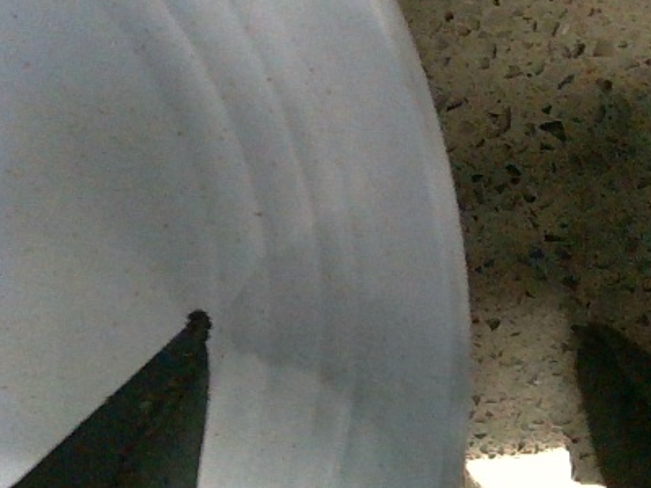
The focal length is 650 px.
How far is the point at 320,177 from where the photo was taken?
96 millimetres

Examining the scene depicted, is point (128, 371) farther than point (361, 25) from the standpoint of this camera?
Yes

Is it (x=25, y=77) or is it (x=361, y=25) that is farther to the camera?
(x=25, y=77)

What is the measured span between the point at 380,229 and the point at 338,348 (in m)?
0.02

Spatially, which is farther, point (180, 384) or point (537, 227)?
point (537, 227)

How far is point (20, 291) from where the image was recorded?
0.12m

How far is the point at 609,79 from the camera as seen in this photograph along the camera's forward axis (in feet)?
0.33

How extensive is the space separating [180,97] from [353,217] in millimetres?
36

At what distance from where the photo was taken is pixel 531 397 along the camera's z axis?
4.32 inches

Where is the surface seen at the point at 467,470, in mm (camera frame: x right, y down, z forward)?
(24, 38, 113)

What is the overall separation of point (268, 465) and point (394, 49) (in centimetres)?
7.0

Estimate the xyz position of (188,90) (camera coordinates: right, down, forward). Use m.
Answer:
(-0.022, -0.025, 0.105)

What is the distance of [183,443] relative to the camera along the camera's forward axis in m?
0.09

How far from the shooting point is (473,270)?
10.8cm

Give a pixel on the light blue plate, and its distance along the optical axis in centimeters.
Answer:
[59, 124], 11.0 centimeters

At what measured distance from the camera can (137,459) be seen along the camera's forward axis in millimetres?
74

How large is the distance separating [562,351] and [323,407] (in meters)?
0.04

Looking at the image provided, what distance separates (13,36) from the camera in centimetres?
10.9
